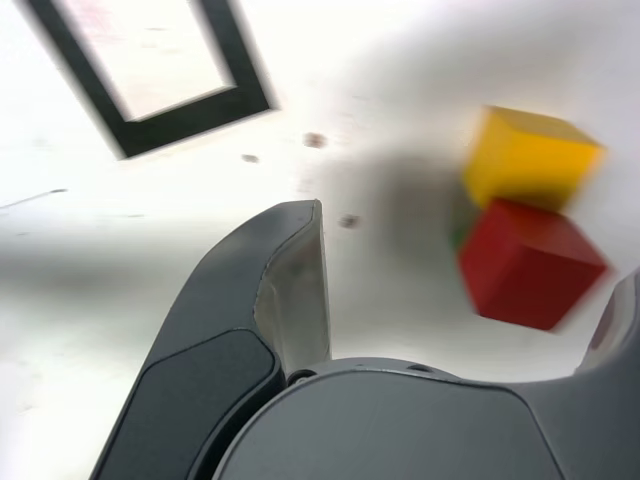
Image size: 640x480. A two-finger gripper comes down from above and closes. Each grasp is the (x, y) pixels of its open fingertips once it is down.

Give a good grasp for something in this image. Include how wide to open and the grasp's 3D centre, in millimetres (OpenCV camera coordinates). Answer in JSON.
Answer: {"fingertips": [[467, 211], [598, 236]], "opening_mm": 63, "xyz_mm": [99, -8, 177]}

